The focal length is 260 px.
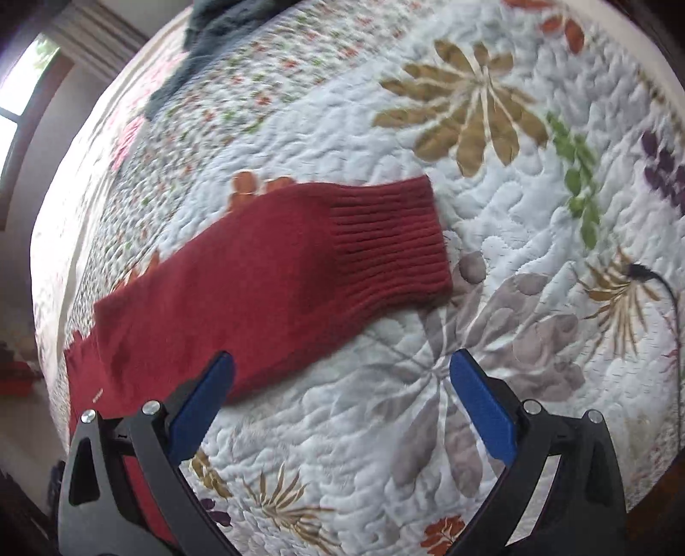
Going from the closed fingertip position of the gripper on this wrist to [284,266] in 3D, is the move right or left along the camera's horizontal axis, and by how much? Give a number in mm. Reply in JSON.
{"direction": "left", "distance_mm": 37}

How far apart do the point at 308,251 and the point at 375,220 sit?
1.69 inches

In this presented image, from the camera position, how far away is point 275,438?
0.161 metres

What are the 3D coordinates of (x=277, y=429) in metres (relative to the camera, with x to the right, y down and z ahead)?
(-0.047, 0.104, 0.161)

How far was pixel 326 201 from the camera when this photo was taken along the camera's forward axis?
0.155 meters

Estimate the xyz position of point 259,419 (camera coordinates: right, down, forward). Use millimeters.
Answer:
(-61, 100, 166)

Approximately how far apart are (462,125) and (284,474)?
27.4 centimetres

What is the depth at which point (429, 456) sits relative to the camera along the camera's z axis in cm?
12.8

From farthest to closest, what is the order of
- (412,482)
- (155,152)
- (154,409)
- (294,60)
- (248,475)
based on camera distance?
(155,152), (294,60), (248,475), (412,482), (154,409)

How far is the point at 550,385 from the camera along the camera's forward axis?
0.108 metres

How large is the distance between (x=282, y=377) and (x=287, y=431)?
4.2 cm

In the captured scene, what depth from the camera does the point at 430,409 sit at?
13.5 centimetres

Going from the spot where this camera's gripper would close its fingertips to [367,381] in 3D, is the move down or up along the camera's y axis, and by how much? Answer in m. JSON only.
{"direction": "down", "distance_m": 0.022}

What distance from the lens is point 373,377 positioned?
14.5 centimetres

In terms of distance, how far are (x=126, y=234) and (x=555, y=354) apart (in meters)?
0.415

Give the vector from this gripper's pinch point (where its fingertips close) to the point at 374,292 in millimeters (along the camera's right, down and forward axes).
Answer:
(16, -30, 19)

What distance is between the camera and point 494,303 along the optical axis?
0.131 meters

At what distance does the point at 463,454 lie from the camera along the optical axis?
0.122 meters

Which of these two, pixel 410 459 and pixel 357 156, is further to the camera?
pixel 357 156

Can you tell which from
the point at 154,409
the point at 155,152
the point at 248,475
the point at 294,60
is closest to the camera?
the point at 154,409

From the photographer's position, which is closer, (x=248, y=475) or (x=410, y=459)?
(x=410, y=459)

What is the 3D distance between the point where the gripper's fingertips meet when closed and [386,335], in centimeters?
3.0

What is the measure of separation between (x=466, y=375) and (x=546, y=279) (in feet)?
0.271

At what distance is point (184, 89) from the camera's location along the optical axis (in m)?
0.210

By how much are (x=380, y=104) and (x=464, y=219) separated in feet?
0.340

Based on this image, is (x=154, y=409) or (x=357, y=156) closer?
(x=154, y=409)

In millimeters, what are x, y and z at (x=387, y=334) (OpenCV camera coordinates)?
(25, 30, 146)
